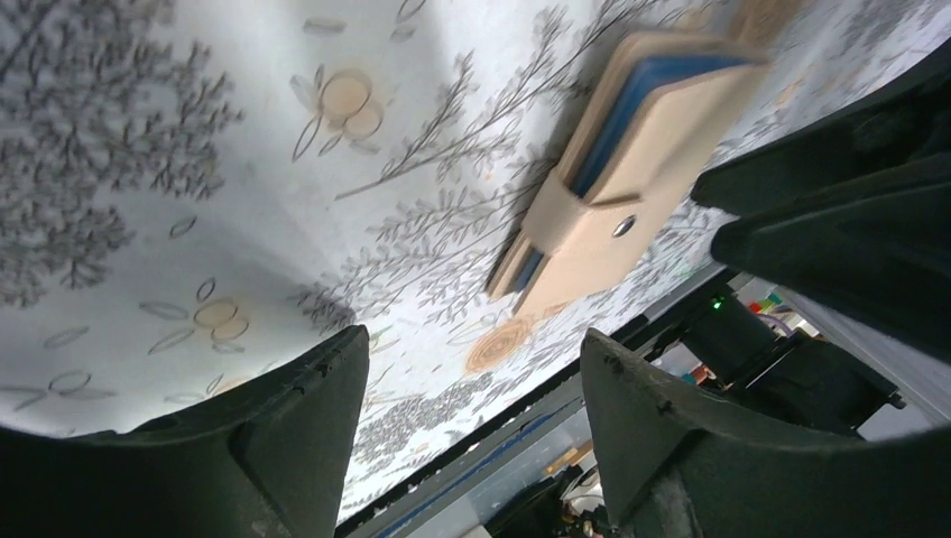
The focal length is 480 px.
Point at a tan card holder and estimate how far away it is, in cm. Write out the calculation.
Pixel: (592, 232)
Edge pixels: (521, 313), (709, 36)
Apparent size = √((709 - 521)² + (313 - 36)²) = 335 px
Actual size ≈ 11.6 cm
Depth = focal length · actual size / apparent size = 480 · 11.6 / 335 = 16.6 cm
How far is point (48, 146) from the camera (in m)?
0.071
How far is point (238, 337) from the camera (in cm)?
12.5
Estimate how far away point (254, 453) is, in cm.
7.3
